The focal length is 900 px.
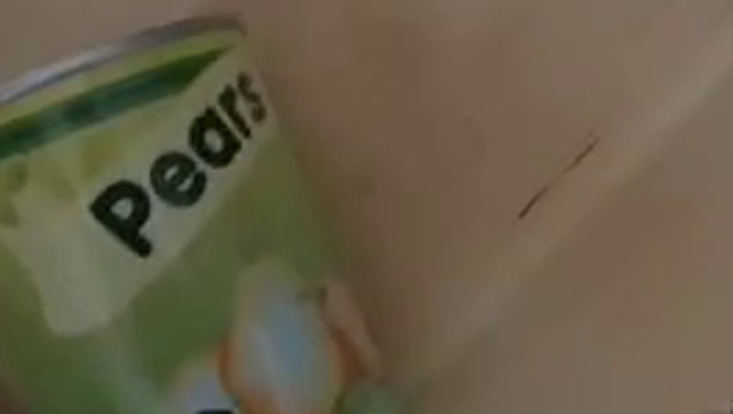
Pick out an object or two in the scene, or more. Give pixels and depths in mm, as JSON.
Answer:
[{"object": "green round metal can", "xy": [173, 323], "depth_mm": 147}]

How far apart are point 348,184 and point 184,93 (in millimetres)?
60

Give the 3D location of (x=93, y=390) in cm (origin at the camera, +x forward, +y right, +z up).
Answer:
(14.8, -4.5, -3.1)

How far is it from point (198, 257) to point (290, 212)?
0.02m

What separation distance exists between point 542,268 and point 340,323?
6.0 centimetres

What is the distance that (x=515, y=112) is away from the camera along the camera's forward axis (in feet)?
0.64

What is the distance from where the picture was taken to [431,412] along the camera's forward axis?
0.21m

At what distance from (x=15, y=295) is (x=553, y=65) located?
0.380 ft

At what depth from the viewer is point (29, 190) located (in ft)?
0.47

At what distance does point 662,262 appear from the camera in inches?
7.85

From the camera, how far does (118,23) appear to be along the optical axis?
0.20 m

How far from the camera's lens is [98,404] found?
0.15 m

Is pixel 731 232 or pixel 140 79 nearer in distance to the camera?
pixel 140 79

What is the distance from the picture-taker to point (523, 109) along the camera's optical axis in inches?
7.68

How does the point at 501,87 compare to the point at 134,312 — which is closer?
the point at 134,312

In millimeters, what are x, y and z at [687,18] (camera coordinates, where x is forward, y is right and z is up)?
(190, 67, 39)

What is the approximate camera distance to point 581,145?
0.643 feet
